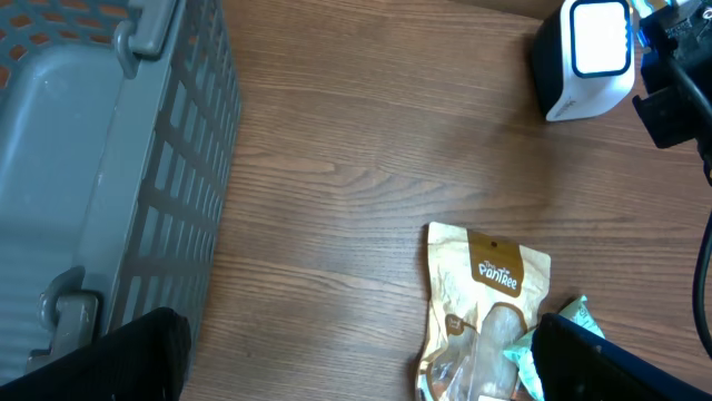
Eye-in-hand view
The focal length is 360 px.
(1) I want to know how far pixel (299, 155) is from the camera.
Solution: About 42 cm.
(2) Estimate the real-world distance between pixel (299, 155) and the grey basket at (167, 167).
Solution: About 22 cm.
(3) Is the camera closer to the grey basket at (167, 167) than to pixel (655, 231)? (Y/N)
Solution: Y.
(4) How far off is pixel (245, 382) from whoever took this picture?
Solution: About 37 cm.
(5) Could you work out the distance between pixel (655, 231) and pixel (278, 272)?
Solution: About 46 cm.
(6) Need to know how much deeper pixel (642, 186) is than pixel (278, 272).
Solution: About 6 cm.
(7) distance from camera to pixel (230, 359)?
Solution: About 37 cm.
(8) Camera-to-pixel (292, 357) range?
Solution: About 37 cm.
